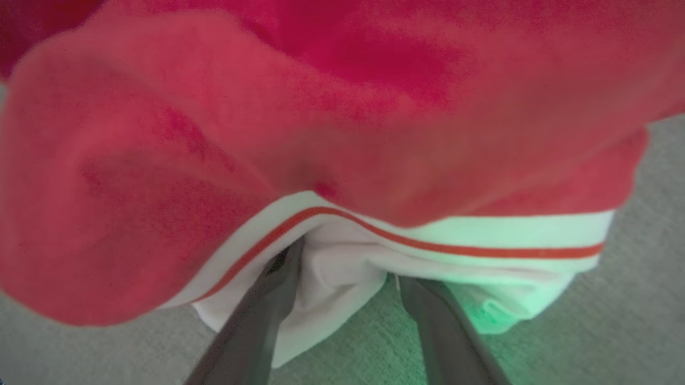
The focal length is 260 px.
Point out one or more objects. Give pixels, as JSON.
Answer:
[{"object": "garment", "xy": [321, 107]}]

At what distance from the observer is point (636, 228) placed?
0.263 ft

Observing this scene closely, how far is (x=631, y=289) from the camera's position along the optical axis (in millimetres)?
78

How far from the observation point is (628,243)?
7.9cm
